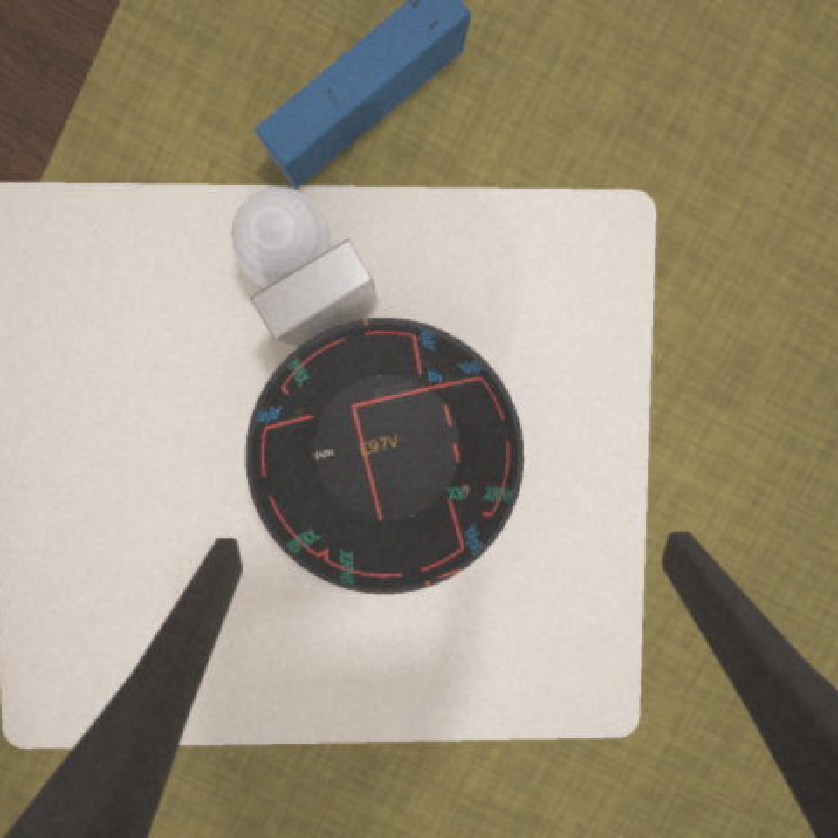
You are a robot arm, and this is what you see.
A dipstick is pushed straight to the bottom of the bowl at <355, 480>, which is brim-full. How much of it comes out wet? 34 millimeters
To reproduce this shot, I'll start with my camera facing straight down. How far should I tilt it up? 5°
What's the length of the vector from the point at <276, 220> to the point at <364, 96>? 67 millimeters
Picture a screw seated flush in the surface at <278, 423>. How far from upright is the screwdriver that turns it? 60°
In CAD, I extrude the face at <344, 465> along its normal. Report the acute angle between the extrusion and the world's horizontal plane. 90°
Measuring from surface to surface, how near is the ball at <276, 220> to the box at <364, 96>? 8 millimeters
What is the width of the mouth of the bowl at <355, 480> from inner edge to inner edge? 111 millimeters
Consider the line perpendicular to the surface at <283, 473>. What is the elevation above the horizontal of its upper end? 33°
